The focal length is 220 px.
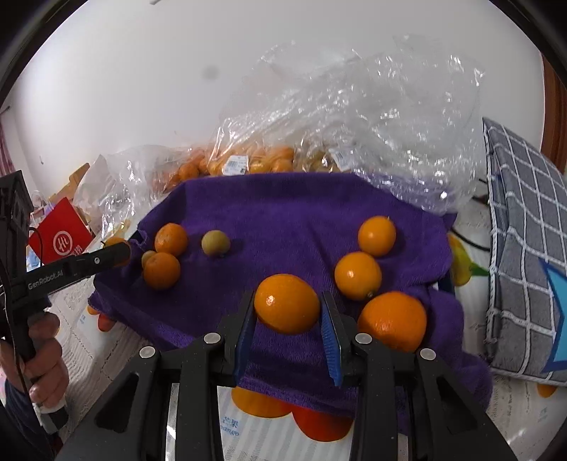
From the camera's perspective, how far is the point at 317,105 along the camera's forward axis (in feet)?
0.918

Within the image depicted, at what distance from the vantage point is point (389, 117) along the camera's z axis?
0.206 meters

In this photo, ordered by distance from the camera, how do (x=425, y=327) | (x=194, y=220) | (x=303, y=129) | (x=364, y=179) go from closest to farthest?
(x=425, y=327) < (x=364, y=179) < (x=194, y=220) < (x=303, y=129)

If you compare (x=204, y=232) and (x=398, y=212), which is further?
(x=204, y=232)

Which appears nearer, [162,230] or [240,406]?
[240,406]

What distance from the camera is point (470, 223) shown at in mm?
180

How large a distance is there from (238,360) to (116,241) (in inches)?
7.02

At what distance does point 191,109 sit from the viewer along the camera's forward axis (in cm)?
39.5

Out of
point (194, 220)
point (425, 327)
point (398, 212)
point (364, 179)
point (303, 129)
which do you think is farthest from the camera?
point (303, 129)

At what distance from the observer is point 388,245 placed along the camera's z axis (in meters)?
0.160

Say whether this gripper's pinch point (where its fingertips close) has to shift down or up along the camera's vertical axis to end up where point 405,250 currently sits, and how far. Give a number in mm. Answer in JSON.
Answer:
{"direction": "up", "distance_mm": 29}

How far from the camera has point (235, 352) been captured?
72 mm

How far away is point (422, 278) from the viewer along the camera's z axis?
130mm

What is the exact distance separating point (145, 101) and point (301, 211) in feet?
1.768

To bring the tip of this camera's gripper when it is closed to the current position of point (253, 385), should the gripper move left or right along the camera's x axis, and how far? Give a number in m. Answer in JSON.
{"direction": "left", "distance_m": 0.021}

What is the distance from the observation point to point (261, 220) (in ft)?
0.808

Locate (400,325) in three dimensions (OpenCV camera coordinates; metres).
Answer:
(0.059, 0.043, 0.096)

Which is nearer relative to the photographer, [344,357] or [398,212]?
[344,357]

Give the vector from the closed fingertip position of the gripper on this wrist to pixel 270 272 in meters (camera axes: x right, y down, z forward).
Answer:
(-0.016, -0.009, 0.057)

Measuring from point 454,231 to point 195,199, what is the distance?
33.3cm

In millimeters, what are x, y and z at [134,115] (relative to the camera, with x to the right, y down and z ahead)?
(-436, -360, 430)

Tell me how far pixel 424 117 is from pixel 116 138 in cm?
82.4

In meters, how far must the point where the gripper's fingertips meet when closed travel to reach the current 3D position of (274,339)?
0.035

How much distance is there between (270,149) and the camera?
0.318m

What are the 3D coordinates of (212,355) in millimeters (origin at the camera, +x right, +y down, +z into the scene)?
(-28, 42, 70)

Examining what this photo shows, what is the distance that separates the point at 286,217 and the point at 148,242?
16.8 cm

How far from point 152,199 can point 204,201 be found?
13.9 centimetres
